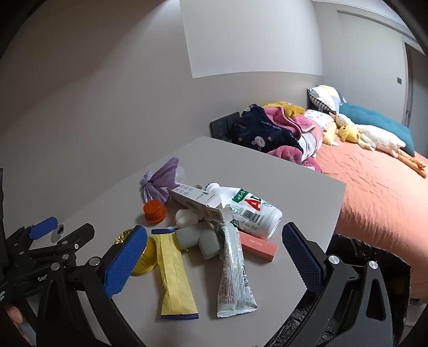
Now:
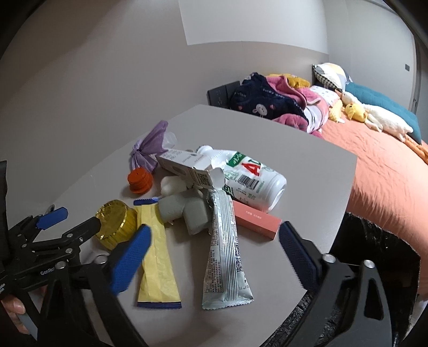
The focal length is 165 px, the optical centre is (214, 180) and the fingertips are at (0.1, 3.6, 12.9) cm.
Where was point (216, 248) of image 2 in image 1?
[227, 269]
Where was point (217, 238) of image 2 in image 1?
[228, 261]
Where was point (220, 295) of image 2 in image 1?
[232, 305]
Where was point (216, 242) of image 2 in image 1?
[228, 264]
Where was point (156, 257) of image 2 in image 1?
[177, 278]
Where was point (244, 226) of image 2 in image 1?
[249, 252]
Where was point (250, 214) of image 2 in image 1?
[253, 242]
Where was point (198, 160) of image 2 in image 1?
[211, 199]
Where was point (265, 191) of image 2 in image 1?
[265, 223]
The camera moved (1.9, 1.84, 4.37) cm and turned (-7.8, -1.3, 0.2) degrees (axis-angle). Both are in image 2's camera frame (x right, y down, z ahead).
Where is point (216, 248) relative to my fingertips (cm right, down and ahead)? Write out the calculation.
In image 1: (227, 269)
Lens distortion: too large to triangulate
Depth by eye ~ 14.5 cm
Right of the camera ~ 0.1 cm
Down from the camera ~ 6.4 cm
Offset = (right, down, depth) - fingertips = (0.1, 6.4, 14.5) - (0.1, 3.6, 12.9) = (0.0, 2.8, 1.6) cm
Between the fingers? no
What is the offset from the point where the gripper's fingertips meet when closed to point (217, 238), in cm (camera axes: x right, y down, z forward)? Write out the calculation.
In image 1: (228, 261)
Lens distortion: too large to triangulate
Depth by eye ~ 15.1 cm
Right of the camera ~ 0.2 cm
Down from the camera ~ 5.6 cm
Offset = (right, down, depth) - fingertips = (0.2, 5.6, 15.1) - (0.1, 3.6, 12.9) = (0.1, 2.0, 2.2) cm
Between the fingers? no
